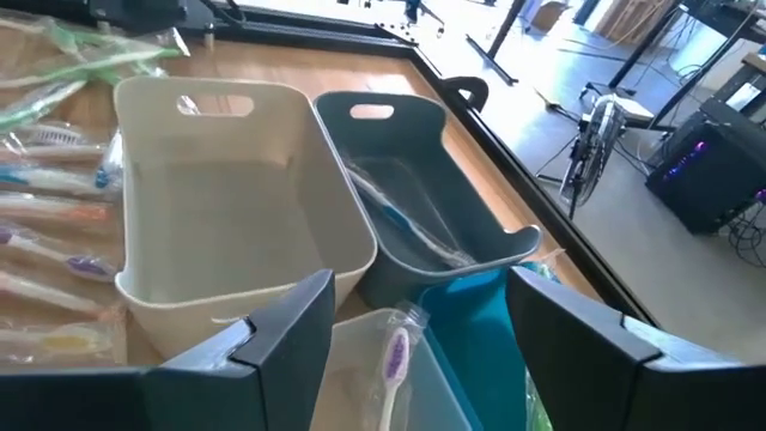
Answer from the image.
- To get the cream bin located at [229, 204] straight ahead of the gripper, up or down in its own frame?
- Move the gripper down.
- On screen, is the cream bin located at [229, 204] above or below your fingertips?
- In the 2D image, the cream bin located at [229, 204] is above the fingertips.
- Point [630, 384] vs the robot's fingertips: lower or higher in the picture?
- Point [630, 384] is lower in the picture.
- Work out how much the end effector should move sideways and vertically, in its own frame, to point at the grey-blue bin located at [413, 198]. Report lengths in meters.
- You'd move 0.012m right and 0.068m down.
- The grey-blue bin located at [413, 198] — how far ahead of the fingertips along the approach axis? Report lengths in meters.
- About 0.284m.
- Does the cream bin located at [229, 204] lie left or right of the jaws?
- Confirmed: left.
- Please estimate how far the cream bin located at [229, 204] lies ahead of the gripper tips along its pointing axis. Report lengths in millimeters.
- Approx. 209mm.
